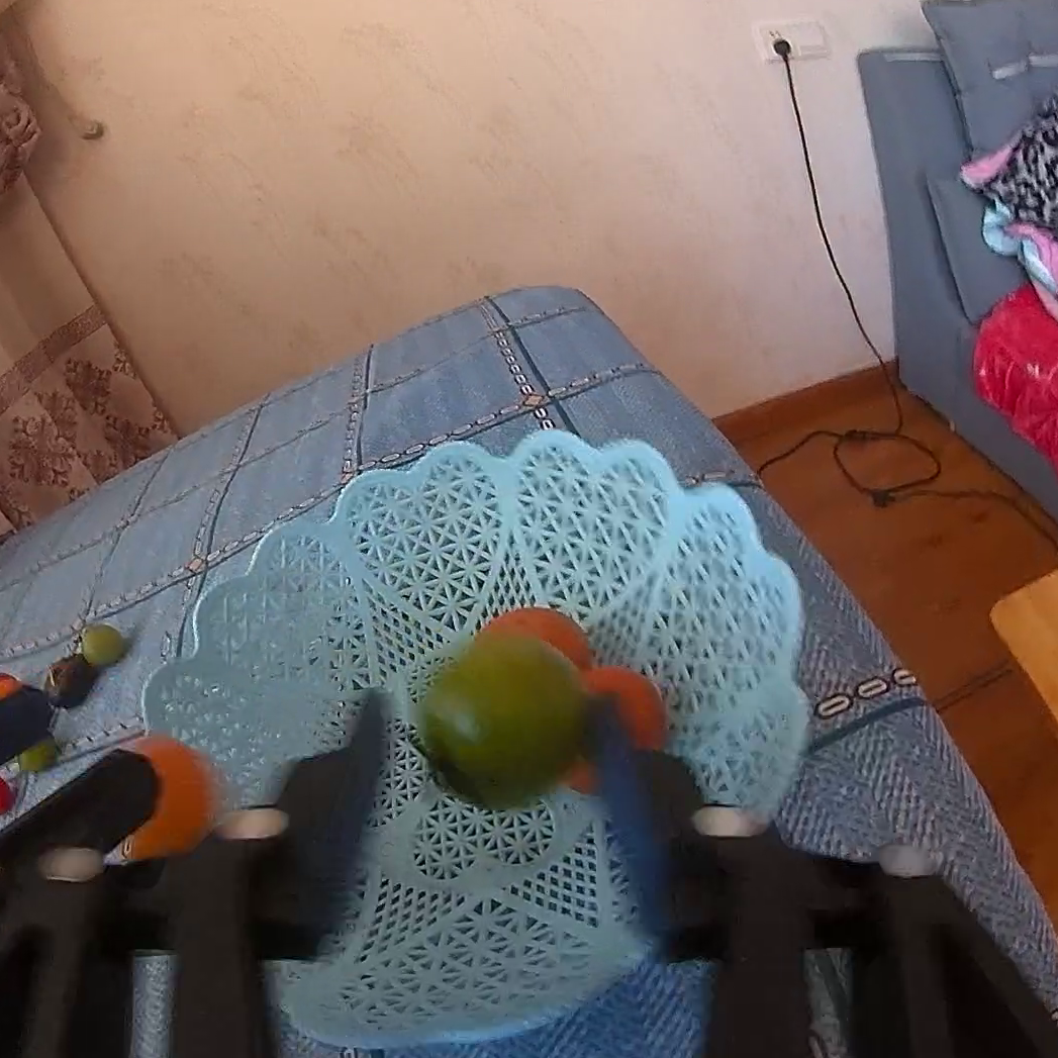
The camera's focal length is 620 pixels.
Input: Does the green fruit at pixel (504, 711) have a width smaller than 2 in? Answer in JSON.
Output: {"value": true}
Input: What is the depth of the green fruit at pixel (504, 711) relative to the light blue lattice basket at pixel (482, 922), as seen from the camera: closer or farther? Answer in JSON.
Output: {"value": "closer"}
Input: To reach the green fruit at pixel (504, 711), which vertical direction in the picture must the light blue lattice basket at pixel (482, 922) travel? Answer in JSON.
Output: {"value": "up"}
